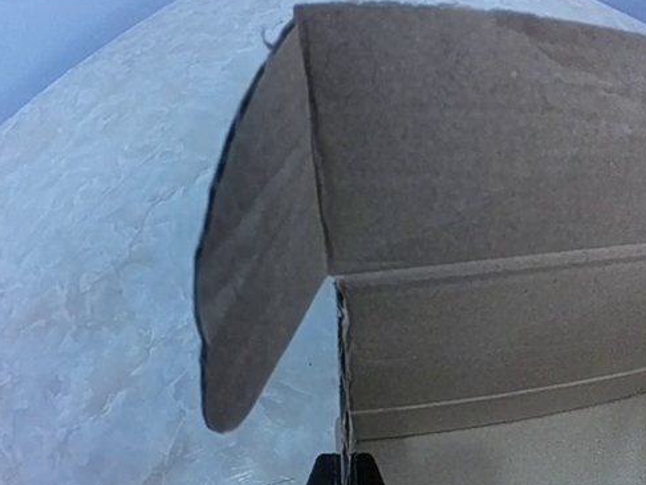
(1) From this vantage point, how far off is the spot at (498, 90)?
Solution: 6.8 cm
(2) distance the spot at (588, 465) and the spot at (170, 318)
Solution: 22.4 cm
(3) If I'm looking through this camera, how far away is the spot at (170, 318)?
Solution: 23.8 cm
